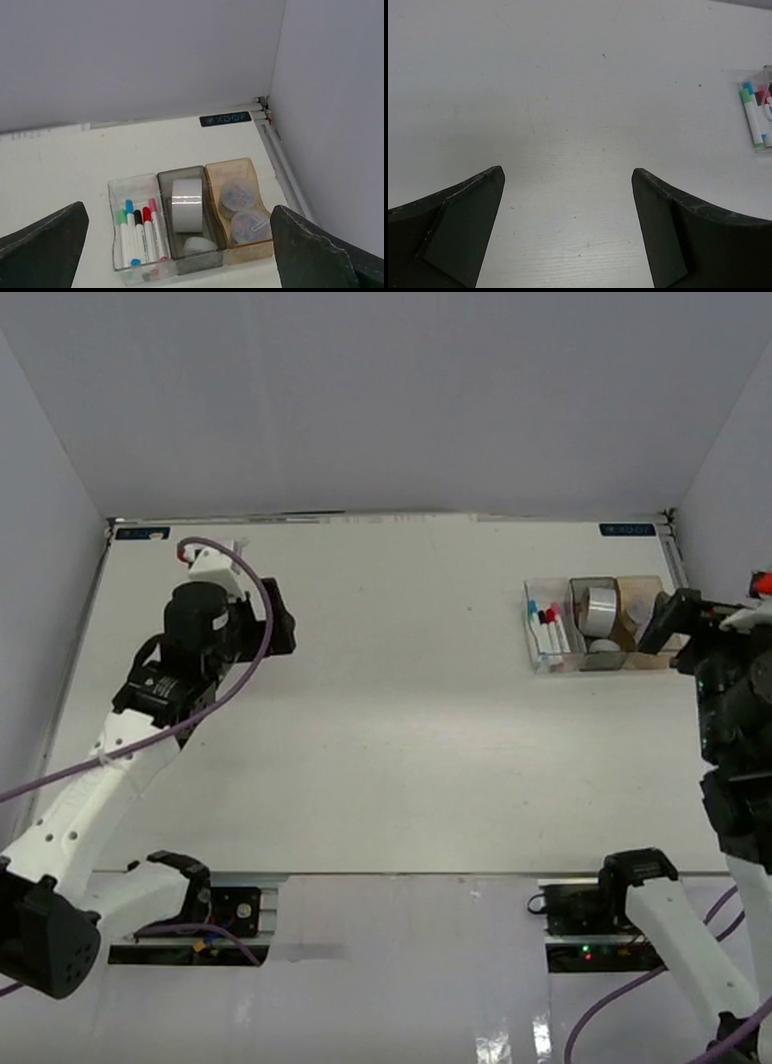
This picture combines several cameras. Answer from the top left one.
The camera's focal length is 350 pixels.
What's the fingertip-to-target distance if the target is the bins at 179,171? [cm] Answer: Estimated at 43.4 centimeters.
